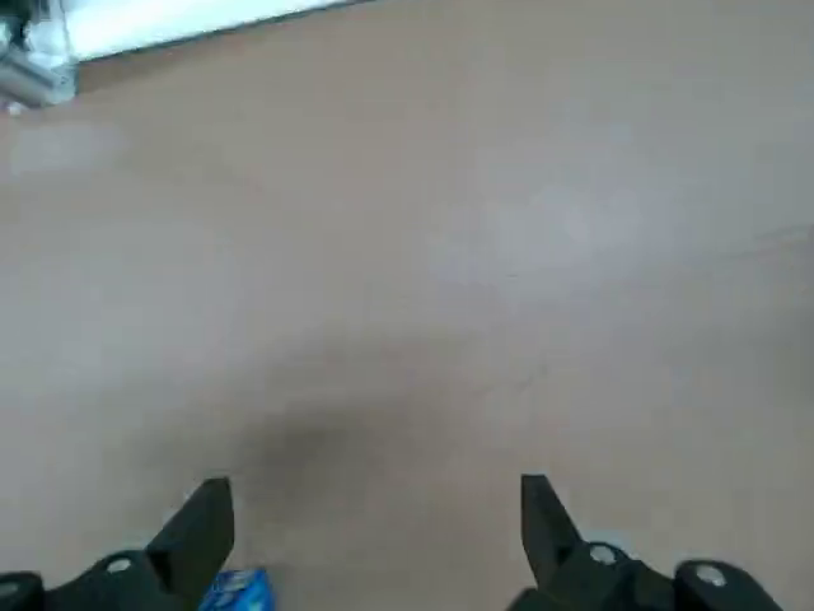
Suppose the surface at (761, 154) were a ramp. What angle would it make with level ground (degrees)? 0 deg
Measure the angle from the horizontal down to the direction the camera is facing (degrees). 86 deg
